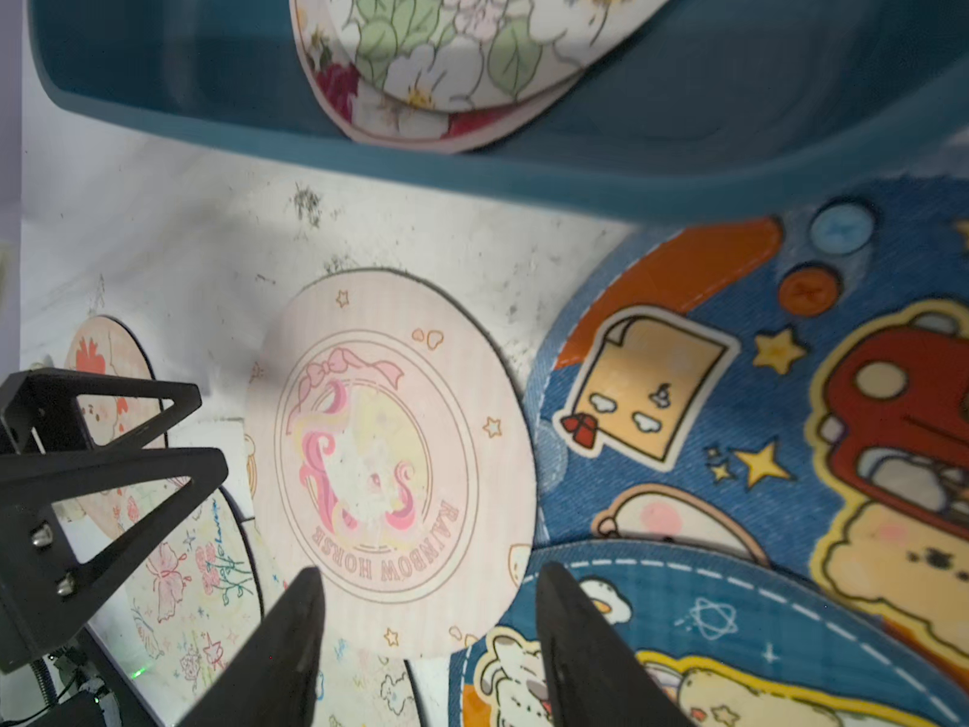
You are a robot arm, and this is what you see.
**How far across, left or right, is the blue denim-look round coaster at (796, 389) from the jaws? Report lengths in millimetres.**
right 110

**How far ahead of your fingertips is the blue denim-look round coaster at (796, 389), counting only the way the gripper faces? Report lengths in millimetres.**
44

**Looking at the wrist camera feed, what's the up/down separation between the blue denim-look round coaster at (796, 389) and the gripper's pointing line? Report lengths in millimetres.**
up 25

